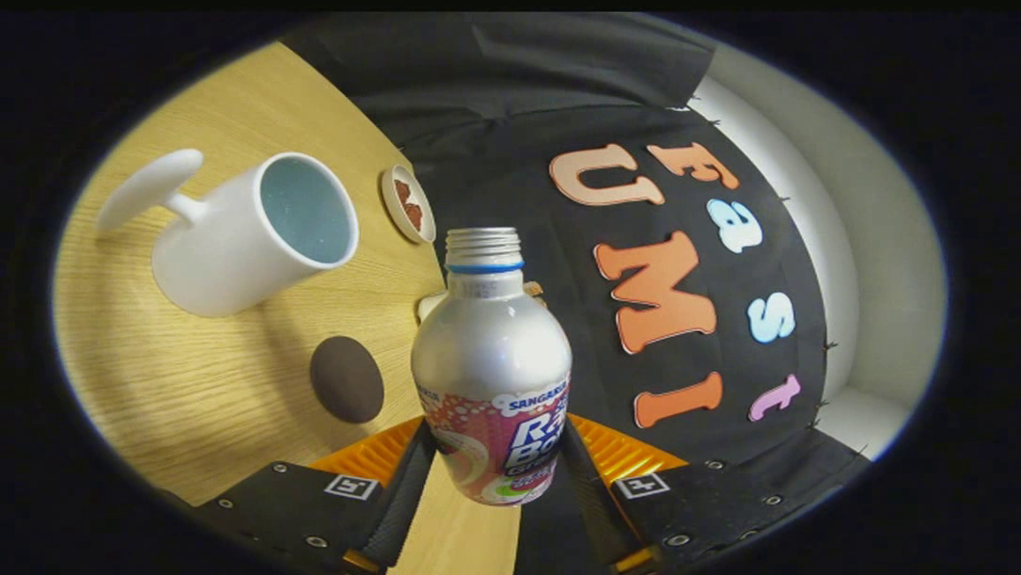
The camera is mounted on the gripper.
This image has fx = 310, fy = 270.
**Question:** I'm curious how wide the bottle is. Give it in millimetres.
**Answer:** 59 millimeters

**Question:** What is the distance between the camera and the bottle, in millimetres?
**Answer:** 98 millimeters

